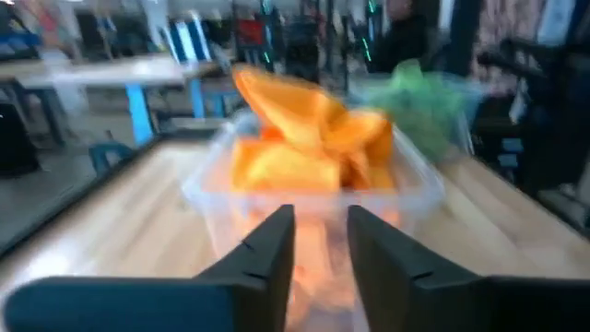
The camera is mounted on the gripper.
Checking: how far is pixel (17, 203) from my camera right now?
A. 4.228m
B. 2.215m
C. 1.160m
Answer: B. 2.215m
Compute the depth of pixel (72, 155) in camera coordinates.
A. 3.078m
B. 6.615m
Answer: A. 3.078m
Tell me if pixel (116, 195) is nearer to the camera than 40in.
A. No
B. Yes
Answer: B. Yes
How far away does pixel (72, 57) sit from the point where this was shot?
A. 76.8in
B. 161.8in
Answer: B. 161.8in
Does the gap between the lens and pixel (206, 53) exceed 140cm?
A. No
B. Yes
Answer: B. Yes
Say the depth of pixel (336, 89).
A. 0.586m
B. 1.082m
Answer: A. 0.586m
